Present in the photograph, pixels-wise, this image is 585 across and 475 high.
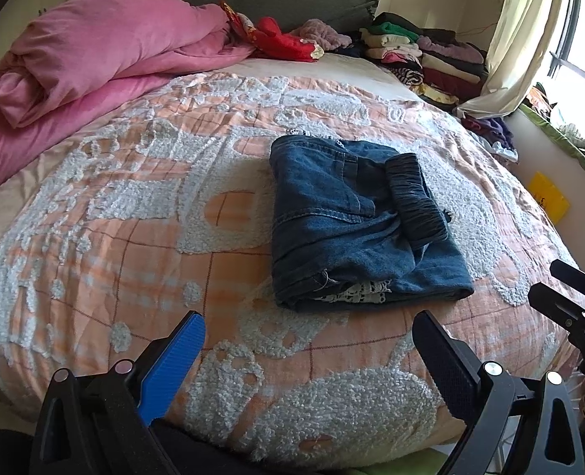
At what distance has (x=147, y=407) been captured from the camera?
0.182ft

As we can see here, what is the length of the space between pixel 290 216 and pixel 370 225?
57 millimetres

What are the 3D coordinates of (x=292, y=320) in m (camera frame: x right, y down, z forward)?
(0.000, 0.061, 0.183)

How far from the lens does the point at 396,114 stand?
1.640 ft

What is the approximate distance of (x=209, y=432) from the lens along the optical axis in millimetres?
142

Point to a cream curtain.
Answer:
[516,41]

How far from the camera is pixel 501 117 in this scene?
3.788 ft

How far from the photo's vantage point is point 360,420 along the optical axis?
0.151 metres

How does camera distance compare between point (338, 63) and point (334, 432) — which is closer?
point (334, 432)

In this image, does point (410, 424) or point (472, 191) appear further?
point (472, 191)

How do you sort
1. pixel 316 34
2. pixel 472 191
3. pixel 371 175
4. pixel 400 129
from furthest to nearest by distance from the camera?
pixel 316 34 → pixel 400 129 → pixel 472 191 → pixel 371 175

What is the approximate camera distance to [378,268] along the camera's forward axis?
152 millimetres

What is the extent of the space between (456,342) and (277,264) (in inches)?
4.78

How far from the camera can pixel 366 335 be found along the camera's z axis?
183 mm

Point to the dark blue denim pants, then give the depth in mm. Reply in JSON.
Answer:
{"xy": [349, 229], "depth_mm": 167}

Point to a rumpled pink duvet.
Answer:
(99,54)

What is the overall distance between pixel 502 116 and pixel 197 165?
188.2 cm

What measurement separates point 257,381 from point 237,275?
81 millimetres

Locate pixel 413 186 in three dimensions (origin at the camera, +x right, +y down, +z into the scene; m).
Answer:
(0.104, -0.045, 0.203)

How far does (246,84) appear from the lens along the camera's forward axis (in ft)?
1.610
